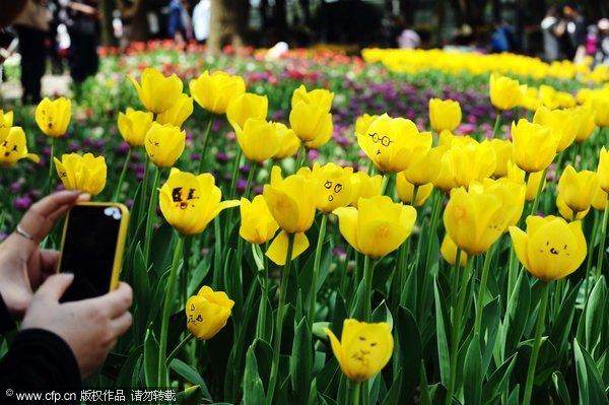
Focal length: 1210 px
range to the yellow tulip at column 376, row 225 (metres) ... 1.4
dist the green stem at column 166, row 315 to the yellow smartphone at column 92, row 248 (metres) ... 0.2
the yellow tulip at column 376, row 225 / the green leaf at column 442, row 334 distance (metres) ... 0.3
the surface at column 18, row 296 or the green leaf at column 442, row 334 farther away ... green leaf at column 442, row 334
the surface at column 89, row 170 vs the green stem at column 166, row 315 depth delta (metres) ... 0.3
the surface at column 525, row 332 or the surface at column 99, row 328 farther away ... surface at column 525, row 332
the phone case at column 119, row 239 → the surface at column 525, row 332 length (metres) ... 0.8
